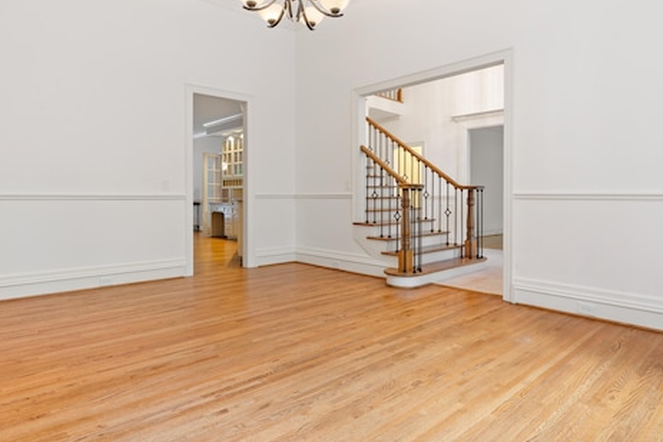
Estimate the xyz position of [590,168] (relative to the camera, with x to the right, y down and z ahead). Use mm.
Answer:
(2184, -454, 3481)

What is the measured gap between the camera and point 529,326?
3280 mm

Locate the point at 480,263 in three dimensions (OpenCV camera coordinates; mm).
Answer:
(2016, 572, 5644)

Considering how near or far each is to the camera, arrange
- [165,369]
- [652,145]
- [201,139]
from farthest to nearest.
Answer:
[201,139] → [652,145] → [165,369]

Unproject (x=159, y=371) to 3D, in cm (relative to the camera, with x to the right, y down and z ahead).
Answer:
(-101, 88, 244)

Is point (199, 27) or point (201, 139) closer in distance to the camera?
point (199, 27)

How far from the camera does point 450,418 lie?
194 centimetres

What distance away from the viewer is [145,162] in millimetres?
4908

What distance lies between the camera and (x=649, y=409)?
2.04 metres

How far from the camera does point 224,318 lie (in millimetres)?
3489

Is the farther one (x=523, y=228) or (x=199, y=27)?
(x=199, y=27)

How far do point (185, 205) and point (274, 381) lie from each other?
139 inches

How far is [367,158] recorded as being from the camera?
5.58 m

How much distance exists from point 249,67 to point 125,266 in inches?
125

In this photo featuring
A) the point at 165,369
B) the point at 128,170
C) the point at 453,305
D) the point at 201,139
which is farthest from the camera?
the point at 201,139

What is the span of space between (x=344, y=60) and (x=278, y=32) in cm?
127

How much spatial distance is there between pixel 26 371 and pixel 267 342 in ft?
4.69

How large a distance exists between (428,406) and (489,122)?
6543 millimetres

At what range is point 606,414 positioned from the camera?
1997 mm

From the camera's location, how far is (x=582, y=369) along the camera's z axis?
2500 mm

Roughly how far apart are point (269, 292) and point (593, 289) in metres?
3.00

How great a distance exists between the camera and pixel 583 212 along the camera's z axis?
3551mm
